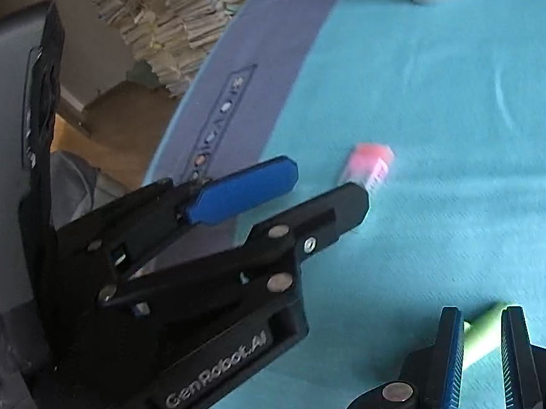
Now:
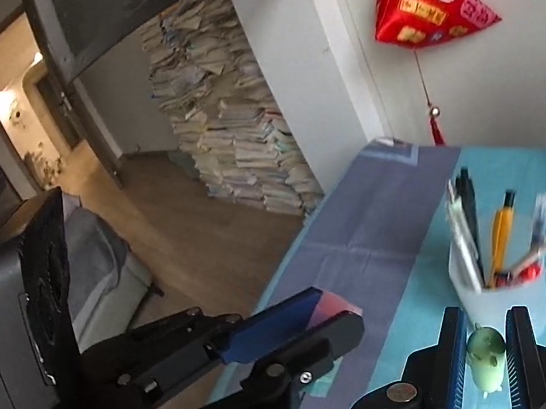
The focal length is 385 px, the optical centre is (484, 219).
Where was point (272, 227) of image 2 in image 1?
hidden
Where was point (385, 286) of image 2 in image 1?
[319, 2]
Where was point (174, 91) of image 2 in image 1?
out of view
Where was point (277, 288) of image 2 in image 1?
[213, 55]
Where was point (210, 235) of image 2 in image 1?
hidden
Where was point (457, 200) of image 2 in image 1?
out of view
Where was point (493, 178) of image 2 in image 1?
out of view
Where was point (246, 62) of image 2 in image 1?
out of view
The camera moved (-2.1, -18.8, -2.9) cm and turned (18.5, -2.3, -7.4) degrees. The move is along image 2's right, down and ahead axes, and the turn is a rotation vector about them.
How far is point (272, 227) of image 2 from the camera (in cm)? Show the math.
Same point in image 1: hidden, so can't triangulate
Estimated depth ≈ 129.1 cm
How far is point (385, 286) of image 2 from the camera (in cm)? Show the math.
Same point in image 1: (319, 2)
Lens distortion: too large to triangulate
Estimated depth ≈ 38.8 cm
